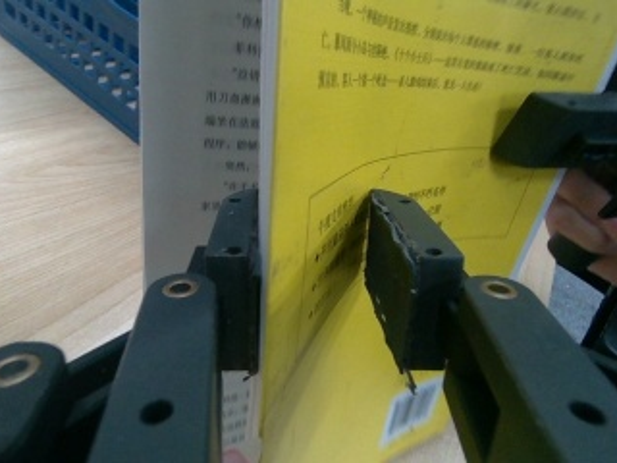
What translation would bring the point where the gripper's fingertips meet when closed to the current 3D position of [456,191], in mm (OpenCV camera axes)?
(43, -15, 27)

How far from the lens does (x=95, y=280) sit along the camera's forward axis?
8.76 inches

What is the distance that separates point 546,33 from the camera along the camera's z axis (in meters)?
0.13

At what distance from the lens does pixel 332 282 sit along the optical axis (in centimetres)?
10.1

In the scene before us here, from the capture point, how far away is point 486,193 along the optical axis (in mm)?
152

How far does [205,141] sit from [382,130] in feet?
0.20

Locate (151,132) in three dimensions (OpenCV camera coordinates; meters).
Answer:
(-0.048, -0.031, 0.127)

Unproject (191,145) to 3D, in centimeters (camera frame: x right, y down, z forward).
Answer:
(-3.7, -2.7, 13.1)

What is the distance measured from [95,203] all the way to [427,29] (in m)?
0.24

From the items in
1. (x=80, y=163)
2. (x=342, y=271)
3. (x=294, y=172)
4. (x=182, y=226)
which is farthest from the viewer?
(x=80, y=163)

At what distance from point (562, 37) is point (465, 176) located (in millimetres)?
54

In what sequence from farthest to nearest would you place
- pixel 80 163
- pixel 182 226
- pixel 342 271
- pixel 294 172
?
pixel 80 163 > pixel 182 226 > pixel 342 271 > pixel 294 172

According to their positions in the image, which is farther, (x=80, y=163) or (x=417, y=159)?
(x=80, y=163)

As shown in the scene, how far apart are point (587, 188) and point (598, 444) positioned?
0.19m

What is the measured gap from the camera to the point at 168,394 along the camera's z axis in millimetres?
51

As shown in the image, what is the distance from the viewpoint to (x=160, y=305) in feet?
0.22

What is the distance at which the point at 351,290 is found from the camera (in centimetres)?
11.2

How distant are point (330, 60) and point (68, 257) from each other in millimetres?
210

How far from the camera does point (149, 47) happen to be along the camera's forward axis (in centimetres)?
11.5

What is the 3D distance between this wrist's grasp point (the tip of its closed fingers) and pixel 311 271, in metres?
0.02

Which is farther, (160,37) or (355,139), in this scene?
(160,37)

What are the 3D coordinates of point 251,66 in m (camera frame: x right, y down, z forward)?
(-0.017, -0.050, 0.126)

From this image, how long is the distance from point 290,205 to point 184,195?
0.07 metres

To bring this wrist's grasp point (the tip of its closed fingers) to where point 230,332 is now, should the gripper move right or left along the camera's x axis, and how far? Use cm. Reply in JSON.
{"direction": "left", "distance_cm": 2.0}

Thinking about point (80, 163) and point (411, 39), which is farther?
point (80, 163)

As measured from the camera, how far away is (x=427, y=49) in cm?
9.8

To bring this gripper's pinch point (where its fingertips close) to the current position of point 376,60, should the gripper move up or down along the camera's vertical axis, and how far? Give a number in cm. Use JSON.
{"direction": "up", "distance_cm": 3.7}
